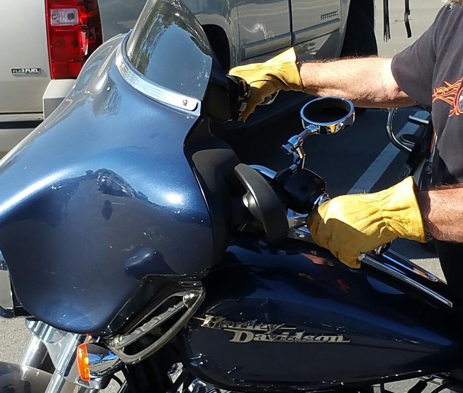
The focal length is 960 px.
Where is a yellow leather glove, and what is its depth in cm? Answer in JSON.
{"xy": [367, 221], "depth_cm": 155.8}
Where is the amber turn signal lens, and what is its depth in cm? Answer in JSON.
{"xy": [83, 362], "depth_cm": 154.7}
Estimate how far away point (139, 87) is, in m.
1.534
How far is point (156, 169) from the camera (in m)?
1.408
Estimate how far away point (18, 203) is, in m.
1.419
